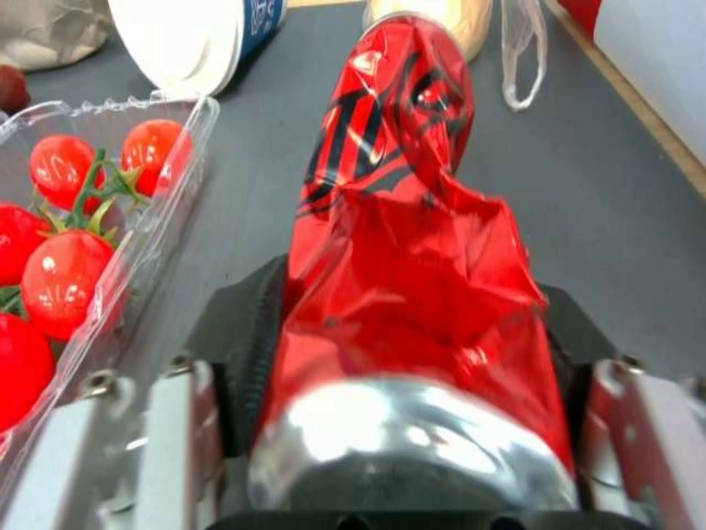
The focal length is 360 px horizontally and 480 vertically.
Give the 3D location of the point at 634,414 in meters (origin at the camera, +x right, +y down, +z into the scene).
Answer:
(0.055, 0.022, 0.070)

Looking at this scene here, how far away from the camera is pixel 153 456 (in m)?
0.06

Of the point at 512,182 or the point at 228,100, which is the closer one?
the point at 512,182

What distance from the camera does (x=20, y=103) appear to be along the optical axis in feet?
0.78

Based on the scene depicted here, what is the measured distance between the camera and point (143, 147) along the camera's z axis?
0.16 metres

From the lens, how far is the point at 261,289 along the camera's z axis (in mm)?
98

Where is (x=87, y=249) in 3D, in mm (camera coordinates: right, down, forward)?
(-85, -4, 112)

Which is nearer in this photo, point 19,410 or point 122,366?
point 19,410

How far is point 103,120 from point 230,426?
186mm

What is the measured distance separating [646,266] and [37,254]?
202 millimetres

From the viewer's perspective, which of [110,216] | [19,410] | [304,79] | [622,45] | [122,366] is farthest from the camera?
[304,79]

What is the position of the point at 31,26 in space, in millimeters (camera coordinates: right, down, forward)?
(-244, -136, 267)

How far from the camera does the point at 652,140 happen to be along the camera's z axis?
16.6 cm

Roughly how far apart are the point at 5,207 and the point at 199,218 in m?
0.07

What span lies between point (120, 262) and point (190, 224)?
0.05 meters

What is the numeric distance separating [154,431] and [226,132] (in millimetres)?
169

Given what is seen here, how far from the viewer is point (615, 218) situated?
0.455ft

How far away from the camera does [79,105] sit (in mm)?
249

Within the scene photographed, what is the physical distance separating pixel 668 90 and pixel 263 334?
0.20m

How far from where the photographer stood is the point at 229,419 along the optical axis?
0.08 m

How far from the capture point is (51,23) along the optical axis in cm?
27.0

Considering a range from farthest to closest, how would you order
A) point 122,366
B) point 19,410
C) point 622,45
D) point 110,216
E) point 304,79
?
point 304,79
point 622,45
point 110,216
point 122,366
point 19,410

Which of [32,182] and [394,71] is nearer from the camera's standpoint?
[394,71]
